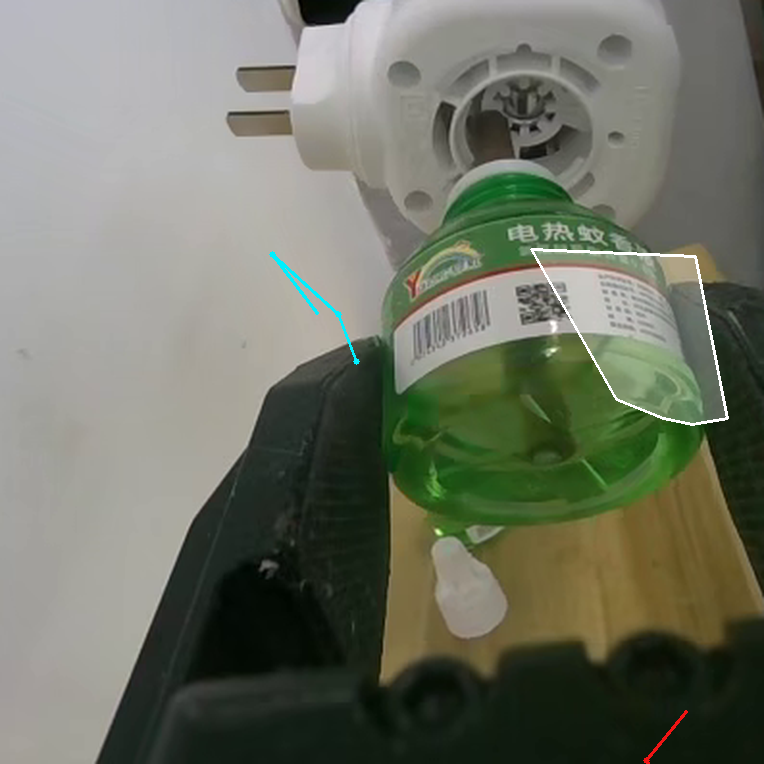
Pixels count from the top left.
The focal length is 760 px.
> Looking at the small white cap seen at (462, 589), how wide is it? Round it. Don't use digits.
three centimetres
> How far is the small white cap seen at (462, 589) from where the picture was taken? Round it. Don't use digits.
thirty-three centimetres
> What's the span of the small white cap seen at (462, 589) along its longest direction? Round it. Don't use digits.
five centimetres
